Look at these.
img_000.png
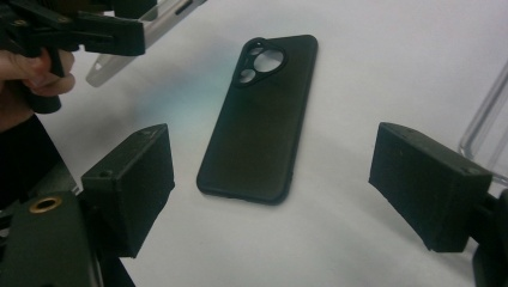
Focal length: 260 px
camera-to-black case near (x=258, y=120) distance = 217 mm
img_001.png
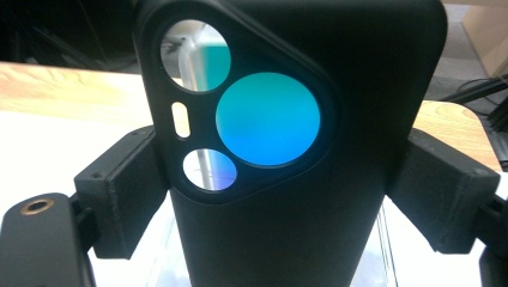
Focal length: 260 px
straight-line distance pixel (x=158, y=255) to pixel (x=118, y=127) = 139 mm
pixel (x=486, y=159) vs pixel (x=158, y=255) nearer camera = Pixel (x=158, y=255)
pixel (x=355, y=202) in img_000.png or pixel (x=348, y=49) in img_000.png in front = Pixel (x=355, y=202) in img_000.png
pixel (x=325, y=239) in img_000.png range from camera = 164 mm
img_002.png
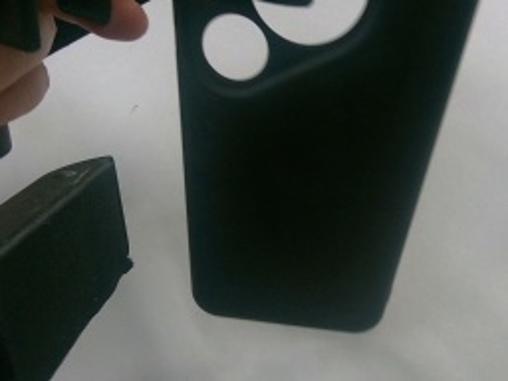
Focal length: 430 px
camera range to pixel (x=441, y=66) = 102 mm
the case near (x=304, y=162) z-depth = 125 mm
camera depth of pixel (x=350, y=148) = 119 mm
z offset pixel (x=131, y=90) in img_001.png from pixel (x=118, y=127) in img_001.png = 67 mm
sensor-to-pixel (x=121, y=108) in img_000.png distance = 318 mm
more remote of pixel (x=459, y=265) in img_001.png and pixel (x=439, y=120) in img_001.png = Pixel (x=439, y=120) in img_001.png
